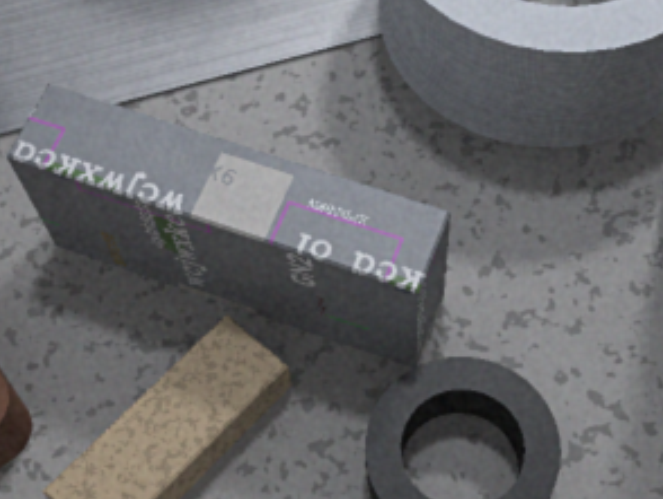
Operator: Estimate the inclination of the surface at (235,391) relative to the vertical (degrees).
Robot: 89 deg.
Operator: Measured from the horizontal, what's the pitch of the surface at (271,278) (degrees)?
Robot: 90 deg.
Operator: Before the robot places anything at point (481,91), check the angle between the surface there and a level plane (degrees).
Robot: 90 deg.
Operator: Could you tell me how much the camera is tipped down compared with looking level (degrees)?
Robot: 63 deg.
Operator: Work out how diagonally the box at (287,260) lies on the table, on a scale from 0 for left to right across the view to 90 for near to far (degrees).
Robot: 22 deg.
